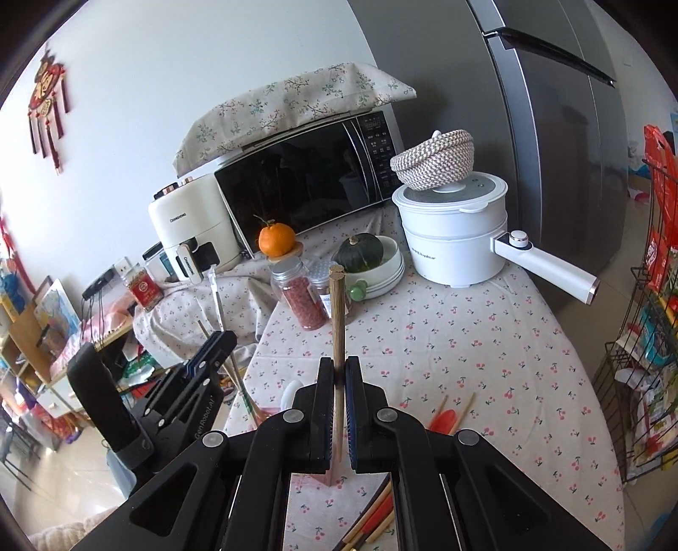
When the spot at pixel (186, 413) and the spot at pixel (182, 174) are compared by camera distance, the farther is the spot at pixel (182, 174).
Seen from the camera, the spot at pixel (220, 160) lies at a depth of 19.8 in.
In this photo, of the spot at pixel (199, 149) and the spot at pixel (509, 233), the more distant one is the spot at pixel (199, 149).
The range from the camera to the spot at pixel (496, 328) is 14.9 in.
The spot at pixel (272, 199) lies at roughly 23.1 in from the camera.
From the spot at pixel (509, 233) to the spot at pixel (182, 174) it is 25.6 in.
